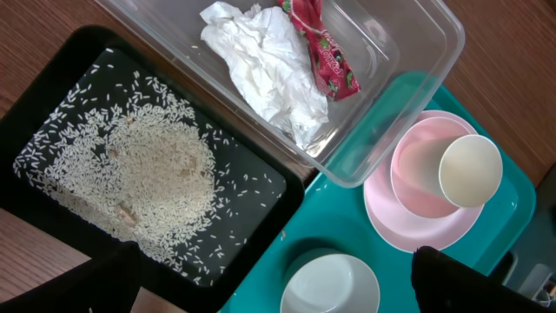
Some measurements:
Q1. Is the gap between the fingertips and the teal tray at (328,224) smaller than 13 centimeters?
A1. No.

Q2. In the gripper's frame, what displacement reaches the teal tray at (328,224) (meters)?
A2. 0.064 to the right, 0.164 down, 0.215 forward

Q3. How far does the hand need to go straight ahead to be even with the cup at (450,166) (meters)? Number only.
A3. 0.201

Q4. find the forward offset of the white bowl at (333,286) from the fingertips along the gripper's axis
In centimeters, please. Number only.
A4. 18.4

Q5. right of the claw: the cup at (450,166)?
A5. Yes.

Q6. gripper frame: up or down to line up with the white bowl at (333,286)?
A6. down

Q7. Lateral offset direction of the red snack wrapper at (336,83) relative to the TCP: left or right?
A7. right

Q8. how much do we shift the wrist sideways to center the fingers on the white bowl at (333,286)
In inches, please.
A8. 2.8 to the right

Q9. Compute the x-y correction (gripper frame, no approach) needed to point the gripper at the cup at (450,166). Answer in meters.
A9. 0.188 to the right, 0.072 down

